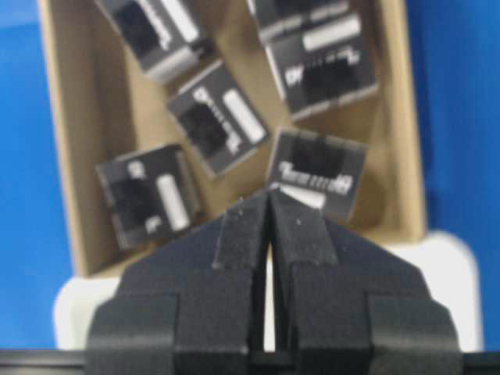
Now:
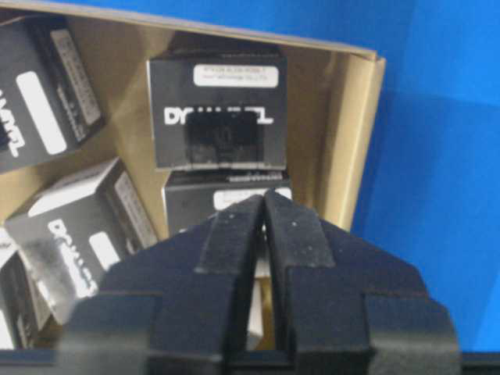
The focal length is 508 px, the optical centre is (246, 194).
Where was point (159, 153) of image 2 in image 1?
[260, 20]
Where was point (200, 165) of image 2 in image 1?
[289, 21]
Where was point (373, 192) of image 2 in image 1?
[423, 48]
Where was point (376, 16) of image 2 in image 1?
out of view
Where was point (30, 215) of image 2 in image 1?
[180, 92]
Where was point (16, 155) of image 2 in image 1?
[165, 49]
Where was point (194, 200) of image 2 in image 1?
[291, 48]
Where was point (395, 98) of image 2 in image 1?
out of view
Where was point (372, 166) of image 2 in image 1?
[415, 28]
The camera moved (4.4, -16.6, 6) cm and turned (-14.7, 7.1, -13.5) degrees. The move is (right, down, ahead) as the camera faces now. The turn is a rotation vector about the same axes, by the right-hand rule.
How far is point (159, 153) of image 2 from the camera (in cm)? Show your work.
Match in image 1: (260, 20)
Lens distortion: small
With the camera's turn undone = (260, 20) rotated by (14.7, -7.1, 13.5) degrees = (257, -140)
Disparity in y = -140 − 153 = -293 px
Pixels from centre = -140 − 194 = -334 px
Depth = (focal length × move down − pixels from centre × move ahead) / disparity = (508 × (-16.6) − (-334) × 6) / (-293) = (-8432.8 − (-2004)) / (-293) = -6428.8 / (-293) = 21.9 cm
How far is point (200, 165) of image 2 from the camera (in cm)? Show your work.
Match in image 1: (289, 21)
Lens distortion: small
With the camera's turn undone = (289, 21) rotated by (14.7, -7.1, 13.5) degrees = (288, -129)
Disparity in y = -129 − 165 = -294 px
Pixels from centre = -129 − 194 = -323 px
Depth = (focal length × move down − pixels from centre × move ahead) / disparity = (508 × (-16.6) − (-323) × 6) / (-294) = (-8432.8 − (-1938)) / (-294) = -6494.8 / (-294) = 22.1 cm
